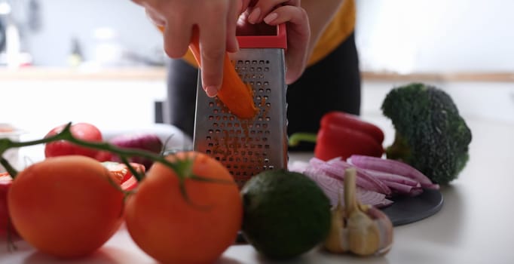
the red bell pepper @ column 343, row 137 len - 11.9 cm.
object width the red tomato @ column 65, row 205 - 7.9 cm.
